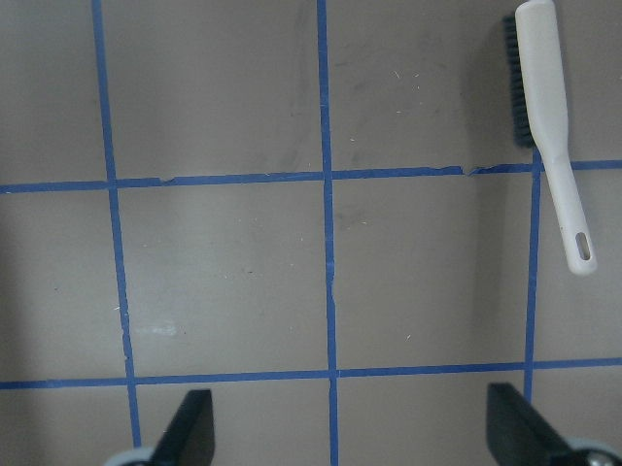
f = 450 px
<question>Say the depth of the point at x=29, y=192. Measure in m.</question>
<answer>Approx. 0.513 m.</answer>
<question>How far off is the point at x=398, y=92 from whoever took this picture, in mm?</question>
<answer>Approx. 498 mm.</answer>
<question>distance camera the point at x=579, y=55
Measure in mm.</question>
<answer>Approx. 492 mm.</answer>
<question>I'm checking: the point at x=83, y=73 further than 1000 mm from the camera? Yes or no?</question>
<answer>No.</answer>
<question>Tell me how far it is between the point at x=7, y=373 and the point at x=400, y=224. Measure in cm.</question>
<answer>Approx. 51.0 cm.</answer>
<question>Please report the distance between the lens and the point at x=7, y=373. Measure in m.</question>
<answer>Approx. 0.549 m.</answer>
